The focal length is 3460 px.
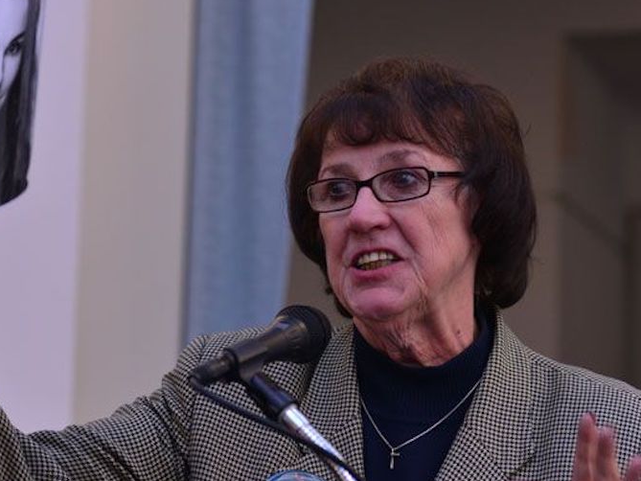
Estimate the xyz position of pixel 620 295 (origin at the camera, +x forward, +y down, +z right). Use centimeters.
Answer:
(1482, 24, 128)

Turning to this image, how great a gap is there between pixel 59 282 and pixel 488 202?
2.69m

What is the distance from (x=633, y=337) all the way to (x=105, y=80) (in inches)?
298

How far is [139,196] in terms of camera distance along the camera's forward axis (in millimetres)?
7871

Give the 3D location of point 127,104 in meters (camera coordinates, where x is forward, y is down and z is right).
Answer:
(7.78, -0.30, -0.43)

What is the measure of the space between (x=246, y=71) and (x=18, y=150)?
14.1 ft

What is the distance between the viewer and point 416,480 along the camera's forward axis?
4.57m

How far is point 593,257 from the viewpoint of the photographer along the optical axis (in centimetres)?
1387

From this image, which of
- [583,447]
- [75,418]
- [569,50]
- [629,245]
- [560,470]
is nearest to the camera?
[583,447]

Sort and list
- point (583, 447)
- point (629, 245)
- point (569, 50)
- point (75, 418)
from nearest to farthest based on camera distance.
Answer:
point (583, 447)
point (75, 418)
point (569, 50)
point (629, 245)

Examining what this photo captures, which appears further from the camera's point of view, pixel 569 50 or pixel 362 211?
pixel 569 50

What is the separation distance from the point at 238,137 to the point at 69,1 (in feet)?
2.52

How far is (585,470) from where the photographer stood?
12.1 feet

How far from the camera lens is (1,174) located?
3.81m

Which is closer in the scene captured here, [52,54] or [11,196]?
[11,196]

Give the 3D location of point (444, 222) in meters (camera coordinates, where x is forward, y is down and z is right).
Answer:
(4.69, -0.02, 0.17)

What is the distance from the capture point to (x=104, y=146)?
7.59 m

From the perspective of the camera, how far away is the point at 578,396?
183 inches

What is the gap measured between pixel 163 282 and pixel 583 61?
17.6ft

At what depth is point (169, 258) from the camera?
26.4 ft

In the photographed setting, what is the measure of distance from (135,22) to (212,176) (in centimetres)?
43

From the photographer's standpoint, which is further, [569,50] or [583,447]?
[569,50]

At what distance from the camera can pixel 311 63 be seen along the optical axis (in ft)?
43.8
